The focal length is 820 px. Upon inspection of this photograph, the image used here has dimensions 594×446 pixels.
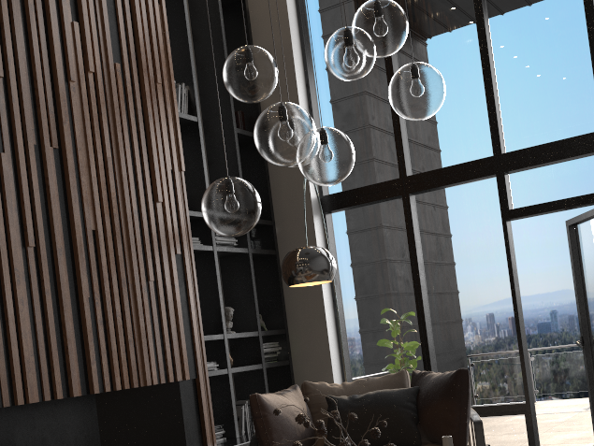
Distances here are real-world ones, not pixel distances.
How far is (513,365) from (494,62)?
2.53m

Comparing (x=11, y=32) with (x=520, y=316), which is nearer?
(x=11, y=32)

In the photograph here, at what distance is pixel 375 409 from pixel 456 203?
243 cm

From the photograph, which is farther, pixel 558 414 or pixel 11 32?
pixel 558 414

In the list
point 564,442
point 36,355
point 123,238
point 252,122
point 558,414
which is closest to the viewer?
point 36,355

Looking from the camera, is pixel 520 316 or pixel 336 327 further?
pixel 336 327

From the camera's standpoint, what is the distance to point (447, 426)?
496 centimetres

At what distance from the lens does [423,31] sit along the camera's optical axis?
7.40 m

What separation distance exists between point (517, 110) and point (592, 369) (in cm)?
231

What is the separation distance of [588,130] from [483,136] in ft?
2.83

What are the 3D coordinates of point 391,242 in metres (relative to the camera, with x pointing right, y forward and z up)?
(0.85, 7.41, -0.18)

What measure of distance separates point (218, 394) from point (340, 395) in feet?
4.91

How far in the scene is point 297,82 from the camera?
7759mm

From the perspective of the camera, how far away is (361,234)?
7578mm

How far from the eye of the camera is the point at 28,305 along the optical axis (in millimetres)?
4969

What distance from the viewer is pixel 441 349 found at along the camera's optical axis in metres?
7.08

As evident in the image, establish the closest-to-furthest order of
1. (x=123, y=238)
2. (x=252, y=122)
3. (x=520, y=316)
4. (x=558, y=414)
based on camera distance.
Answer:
1. (x=123, y=238)
2. (x=520, y=316)
3. (x=252, y=122)
4. (x=558, y=414)

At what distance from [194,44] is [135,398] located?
347cm

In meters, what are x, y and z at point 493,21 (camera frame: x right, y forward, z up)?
(1.64, 7.07, 1.65)

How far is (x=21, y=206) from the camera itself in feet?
16.7

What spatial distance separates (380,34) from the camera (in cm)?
321

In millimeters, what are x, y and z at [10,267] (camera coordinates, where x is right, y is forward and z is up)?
(-1713, 4918, -272)

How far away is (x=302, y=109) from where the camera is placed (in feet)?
10.2
